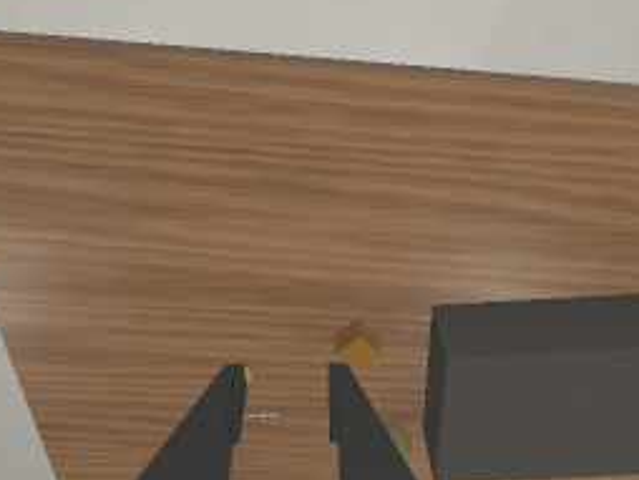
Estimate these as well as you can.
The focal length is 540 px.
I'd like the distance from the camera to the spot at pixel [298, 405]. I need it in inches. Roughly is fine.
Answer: About 19 in from the camera.
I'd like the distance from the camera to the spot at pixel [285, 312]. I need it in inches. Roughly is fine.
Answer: About 17 in from the camera.
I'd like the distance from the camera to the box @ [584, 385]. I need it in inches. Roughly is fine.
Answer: About 15 in from the camera.
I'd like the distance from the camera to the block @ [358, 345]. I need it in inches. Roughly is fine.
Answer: About 16 in from the camera.
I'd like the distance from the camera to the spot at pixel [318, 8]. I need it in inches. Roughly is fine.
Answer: About 48 in from the camera.
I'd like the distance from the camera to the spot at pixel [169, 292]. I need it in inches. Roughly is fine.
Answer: About 17 in from the camera.
